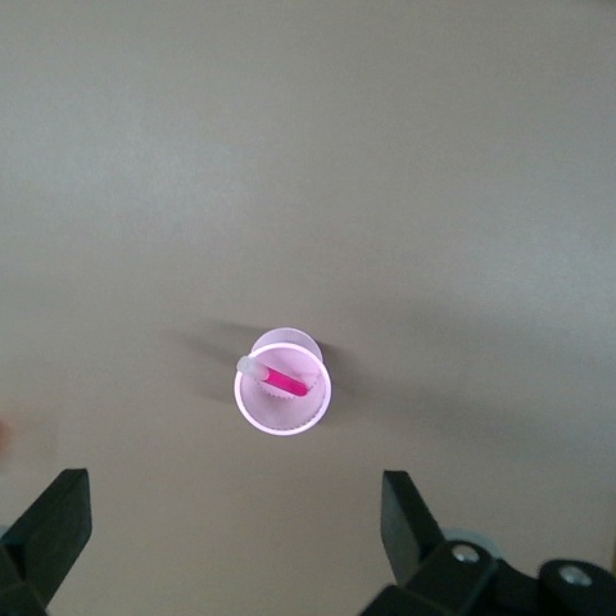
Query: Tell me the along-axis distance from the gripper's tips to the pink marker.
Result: 28.4 cm
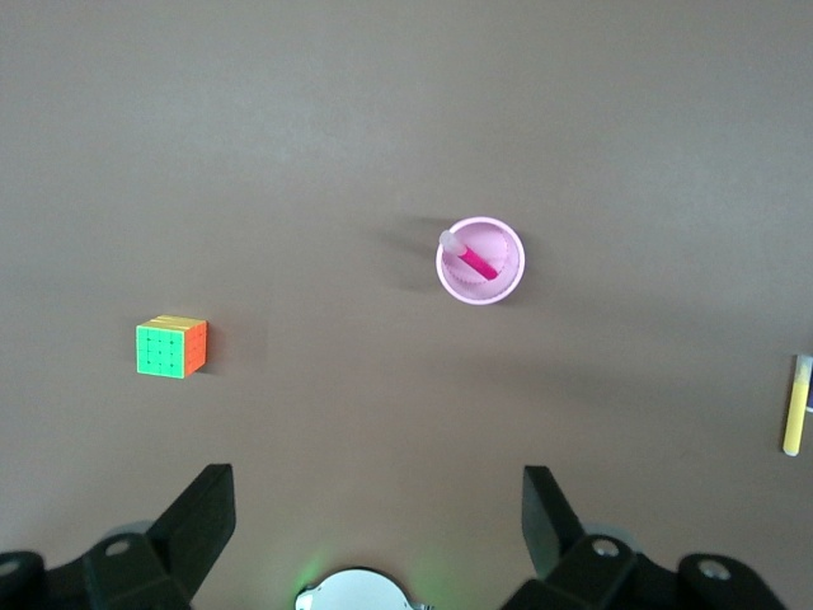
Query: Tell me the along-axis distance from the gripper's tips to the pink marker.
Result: 33.7 cm
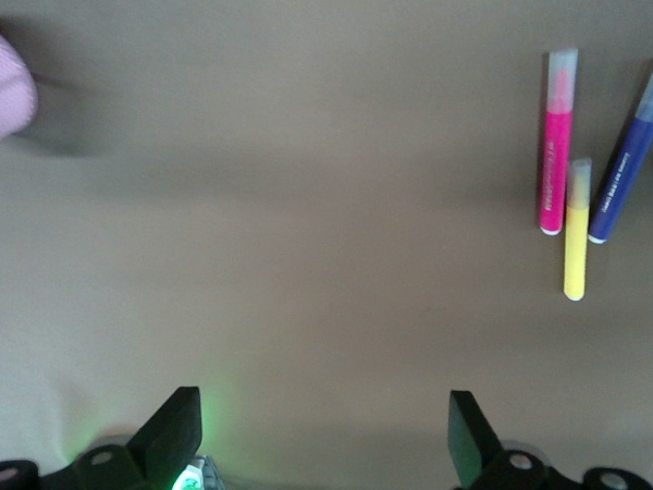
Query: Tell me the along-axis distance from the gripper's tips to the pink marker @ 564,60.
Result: 10.3 cm
